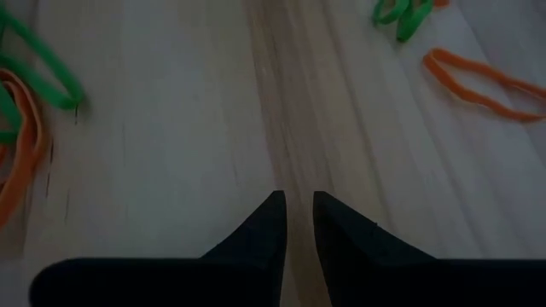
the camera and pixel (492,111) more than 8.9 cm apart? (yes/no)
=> Yes
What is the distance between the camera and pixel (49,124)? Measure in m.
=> 0.133 m
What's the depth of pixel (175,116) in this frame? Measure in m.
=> 0.140 m
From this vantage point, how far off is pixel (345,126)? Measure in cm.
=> 14.5 cm
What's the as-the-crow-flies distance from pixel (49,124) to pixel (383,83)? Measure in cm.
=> 17.4 cm
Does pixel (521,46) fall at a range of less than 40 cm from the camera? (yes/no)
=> Yes
